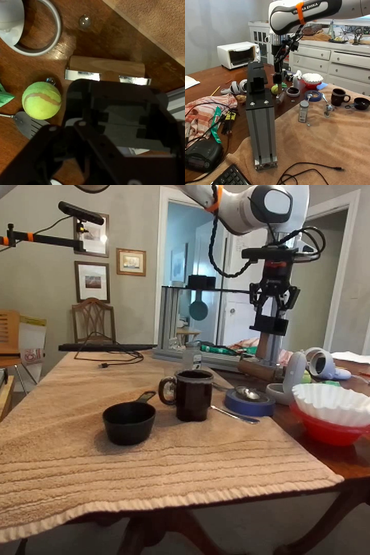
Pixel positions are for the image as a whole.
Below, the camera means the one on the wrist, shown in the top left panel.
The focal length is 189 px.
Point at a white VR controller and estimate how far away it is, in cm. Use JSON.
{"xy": [0, 15], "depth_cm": 20.2}
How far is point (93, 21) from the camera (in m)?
0.31
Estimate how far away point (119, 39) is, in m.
0.32
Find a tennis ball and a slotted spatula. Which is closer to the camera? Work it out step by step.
Tennis ball: pixel (41, 101), depth ≈ 28.9 cm
Slotted spatula: pixel (24, 123), depth ≈ 35.1 cm
Comparison: 28.9 < 35.1
Closer: tennis ball
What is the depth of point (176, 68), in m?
0.35
